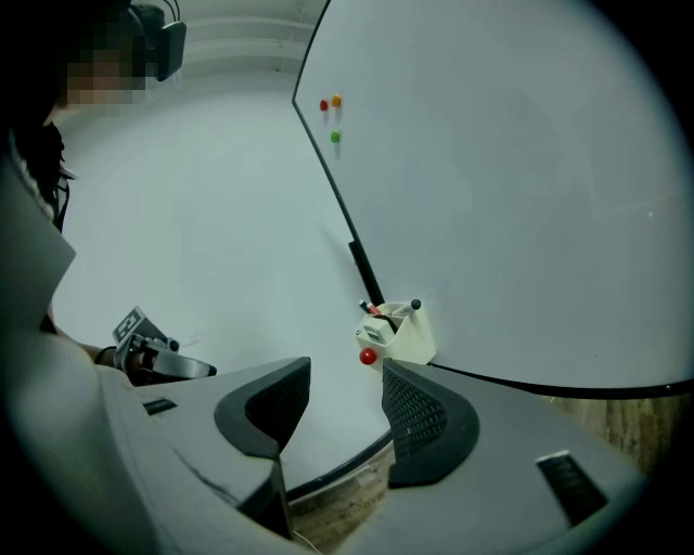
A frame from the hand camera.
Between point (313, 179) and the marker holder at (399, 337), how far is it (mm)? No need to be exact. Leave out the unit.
973
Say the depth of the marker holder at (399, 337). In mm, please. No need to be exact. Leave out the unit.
235
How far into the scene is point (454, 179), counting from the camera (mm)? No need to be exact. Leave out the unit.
159
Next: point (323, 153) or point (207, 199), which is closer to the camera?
point (323, 153)
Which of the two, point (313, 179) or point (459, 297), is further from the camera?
point (313, 179)
